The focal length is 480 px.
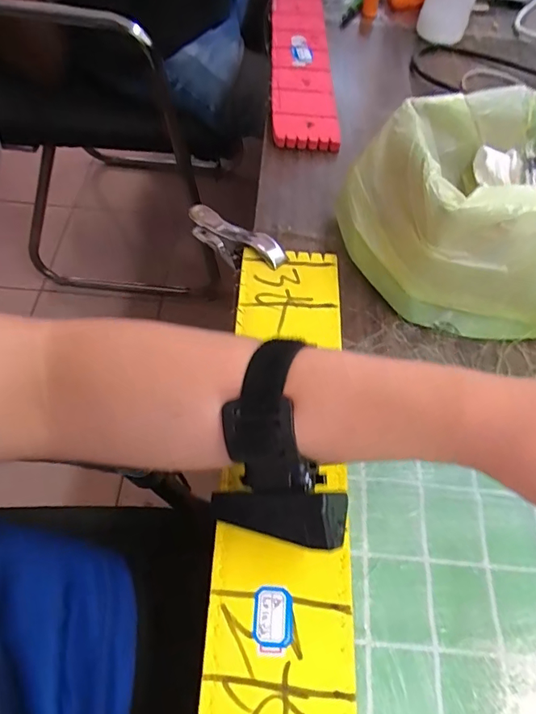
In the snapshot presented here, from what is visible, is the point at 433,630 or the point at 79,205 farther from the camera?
the point at 79,205

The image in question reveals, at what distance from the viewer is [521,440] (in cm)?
18.5

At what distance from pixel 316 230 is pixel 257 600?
310 mm

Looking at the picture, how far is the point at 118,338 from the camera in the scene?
262mm

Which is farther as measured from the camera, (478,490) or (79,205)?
(79,205)

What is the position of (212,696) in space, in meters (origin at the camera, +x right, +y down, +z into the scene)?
(-0.028, 0.174, 0.246)

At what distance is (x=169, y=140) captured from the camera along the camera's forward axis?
885 mm

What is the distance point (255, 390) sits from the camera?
9.26 inches

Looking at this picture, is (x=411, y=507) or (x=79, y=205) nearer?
(x=411, y=507)

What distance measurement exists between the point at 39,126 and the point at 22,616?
0.86 metres

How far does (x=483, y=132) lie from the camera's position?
1.265 feet

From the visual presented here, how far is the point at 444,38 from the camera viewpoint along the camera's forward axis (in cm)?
63.5

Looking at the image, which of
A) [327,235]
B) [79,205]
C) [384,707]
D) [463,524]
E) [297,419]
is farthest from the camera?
[79,205]

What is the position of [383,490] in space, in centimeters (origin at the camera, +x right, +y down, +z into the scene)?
(7.6, 8.8, 31.6)

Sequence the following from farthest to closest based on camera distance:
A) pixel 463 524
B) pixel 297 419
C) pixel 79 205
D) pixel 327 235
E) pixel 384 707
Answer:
pixel 79 205
pixel 327 235
pixel 463 524
pixel 384 707
pixel 297 419

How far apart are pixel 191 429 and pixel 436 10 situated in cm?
66.1

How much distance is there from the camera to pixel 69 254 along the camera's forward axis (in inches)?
59.00

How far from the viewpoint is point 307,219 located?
453 mm

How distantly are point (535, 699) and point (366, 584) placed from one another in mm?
105

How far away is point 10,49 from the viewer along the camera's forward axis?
2.476 feet

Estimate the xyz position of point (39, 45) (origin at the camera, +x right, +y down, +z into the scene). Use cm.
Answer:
(-35.3, -48.1, 74.4)

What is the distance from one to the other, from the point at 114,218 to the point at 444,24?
1101 millimetres

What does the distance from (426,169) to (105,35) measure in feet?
2.06
